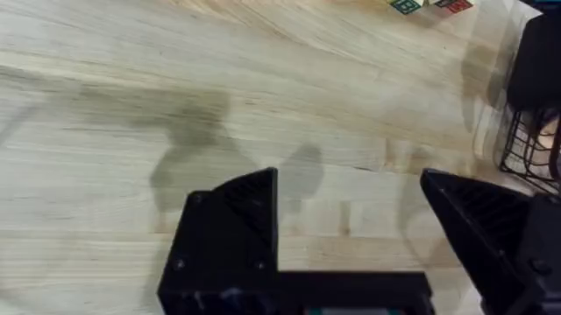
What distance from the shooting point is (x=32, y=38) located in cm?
27.5

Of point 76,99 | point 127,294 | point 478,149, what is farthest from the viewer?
point 478,149

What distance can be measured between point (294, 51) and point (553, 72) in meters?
0.352

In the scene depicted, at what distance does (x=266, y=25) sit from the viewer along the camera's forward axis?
36.2 cm

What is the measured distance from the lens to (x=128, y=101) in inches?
12.06

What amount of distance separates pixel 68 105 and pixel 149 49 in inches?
3.54

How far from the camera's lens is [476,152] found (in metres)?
0.514

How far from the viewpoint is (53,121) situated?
28.3cm

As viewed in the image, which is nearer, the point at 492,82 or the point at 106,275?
the point at 106,275

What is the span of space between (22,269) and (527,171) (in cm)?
72.1

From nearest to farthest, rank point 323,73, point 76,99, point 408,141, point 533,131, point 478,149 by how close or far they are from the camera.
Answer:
point 76,99 → point 323,73 → point 408,141 → point 478,149 → point 533,131

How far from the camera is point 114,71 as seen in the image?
301mm

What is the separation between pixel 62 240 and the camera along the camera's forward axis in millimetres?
288

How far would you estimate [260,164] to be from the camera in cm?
36.3

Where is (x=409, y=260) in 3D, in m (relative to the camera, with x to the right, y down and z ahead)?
(0.191, 0.145, 0.462)

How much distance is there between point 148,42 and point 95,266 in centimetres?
22.0

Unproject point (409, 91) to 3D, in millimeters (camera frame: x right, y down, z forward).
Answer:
(187, -98, 452)

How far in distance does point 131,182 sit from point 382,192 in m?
0.313

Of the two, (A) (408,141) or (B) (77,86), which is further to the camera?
(A) (408,141)

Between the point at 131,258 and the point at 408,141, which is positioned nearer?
the point at 131,258

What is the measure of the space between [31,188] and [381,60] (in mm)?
417

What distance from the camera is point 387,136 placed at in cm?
43.8

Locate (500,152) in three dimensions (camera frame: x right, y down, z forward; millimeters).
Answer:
(378, -13, 540)
